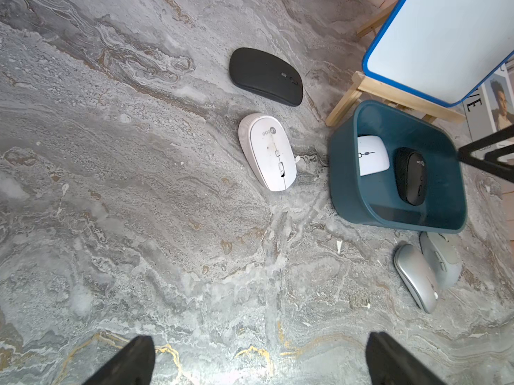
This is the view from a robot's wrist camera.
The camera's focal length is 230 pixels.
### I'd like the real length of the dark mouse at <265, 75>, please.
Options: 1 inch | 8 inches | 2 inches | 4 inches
4 inches

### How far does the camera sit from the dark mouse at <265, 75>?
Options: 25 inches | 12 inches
12 inches

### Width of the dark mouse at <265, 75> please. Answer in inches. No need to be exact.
2 inches

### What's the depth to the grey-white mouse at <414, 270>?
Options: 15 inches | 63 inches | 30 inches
15 inches

